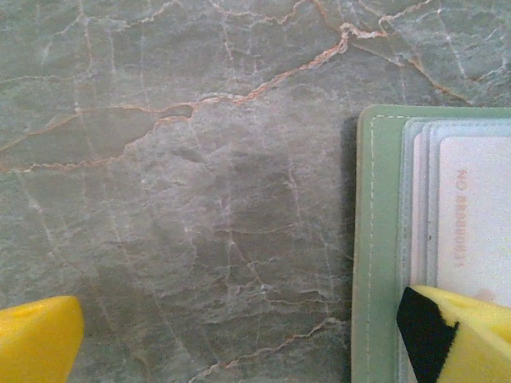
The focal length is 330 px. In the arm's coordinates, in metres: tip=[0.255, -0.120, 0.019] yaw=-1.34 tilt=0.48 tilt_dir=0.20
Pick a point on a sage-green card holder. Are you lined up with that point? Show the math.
Sage-green card holder: pixel (381, 276)
Spot straight below the gripper: (239, 292)
Error right in the picture: about 0.044 m
Error up in the picture: about 0.004 m
Picture right, in the arm's axes = (cos(yaw), sin(yaw)) = (cos(-1.34), sin(-1.34)) = (0.229, -0.973)
Picture up, in the arm's axes = (-sin(yaw), cos(yaw)) = (0.973, 0.229)
Move = error right * picture right + error up * picture up = 0.044 * (0.229, -0.973) + 0.004 * (0.973, 0.229) = (0.014, -0.042) m
Target = tip + move = (0.255, -0.120) + (0.014, -0.042) = (0.269, -0.162) m
Length of the move = sqrt(0.014^2 + (-0.042)^2) = 0.044 m
Lined up (within 0.02 m)? 0.044 >= 0.02, so no
